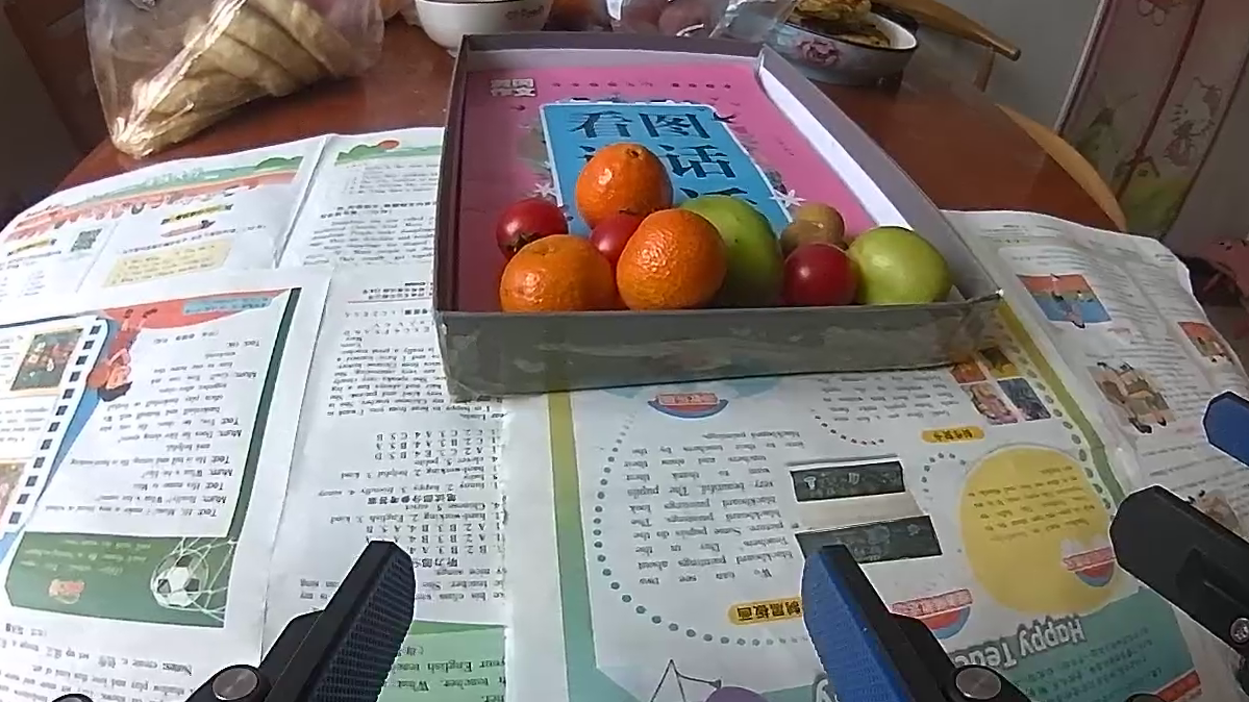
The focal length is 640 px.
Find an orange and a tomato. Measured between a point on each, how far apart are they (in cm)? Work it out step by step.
Orange: pixel (670, 266), depth ≈ 20.7 cm
Tomato: pixel (531, 218), depth ≈ 24.8 cm
Difference across the image ≈ 5.8 cm
Depth difference = 24.8 - 20.7 = 4.1 cm
Straight-line distance = √(difference across the image² + depth difference²) = √(5.8² + 4.1²) = 7.1 cm
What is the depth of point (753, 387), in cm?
24.2
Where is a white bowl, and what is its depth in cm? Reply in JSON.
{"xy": [520, 2], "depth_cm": 41.9}
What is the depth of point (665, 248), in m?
0.207
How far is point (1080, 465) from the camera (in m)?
0.228
